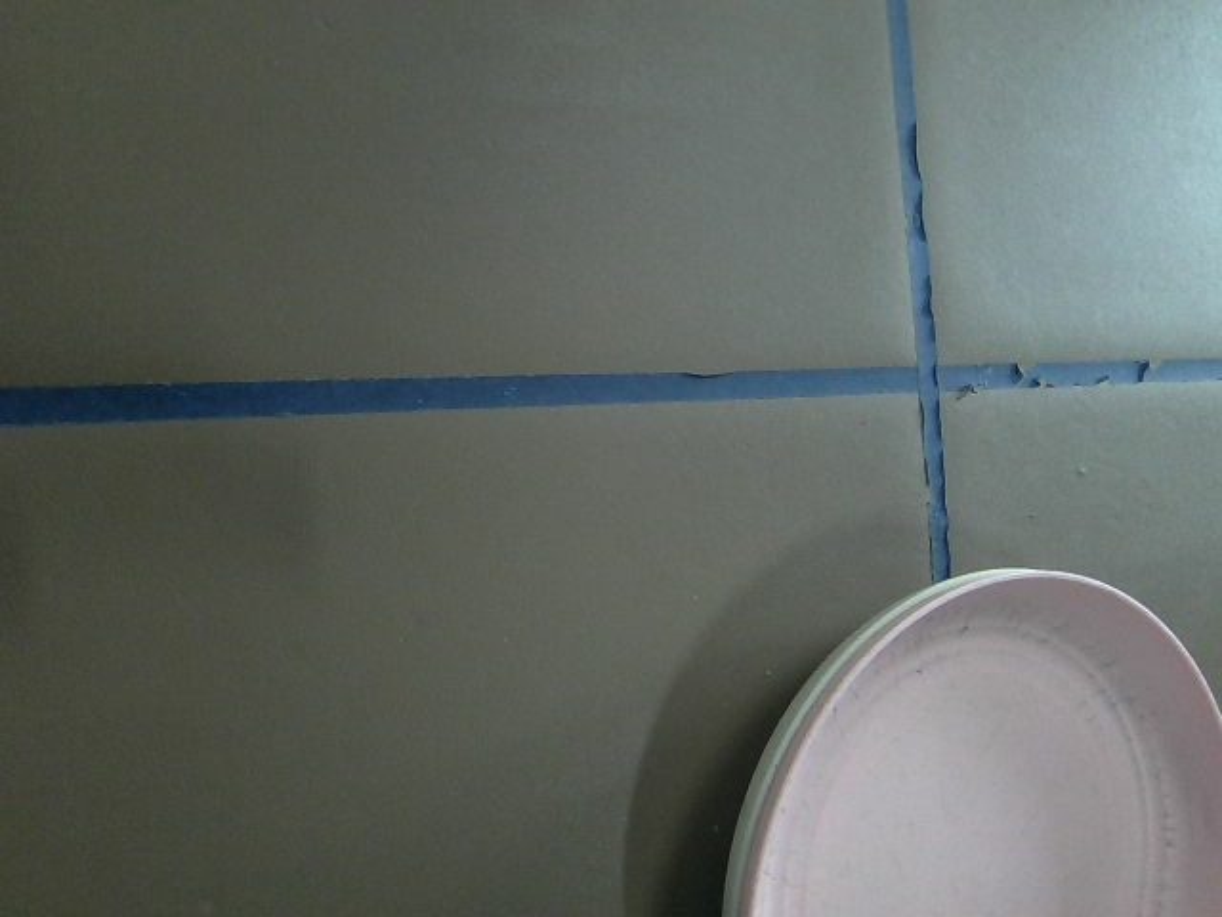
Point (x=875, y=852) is 1.5 cm above the tabletop.
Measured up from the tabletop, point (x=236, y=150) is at 0.0 cm.
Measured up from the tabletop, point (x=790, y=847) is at 1.8 cm.
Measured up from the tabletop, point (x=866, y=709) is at 1.6 cm.
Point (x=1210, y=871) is 3.0 cm above the tabletop.
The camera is 26.6 cm above the tabletop.
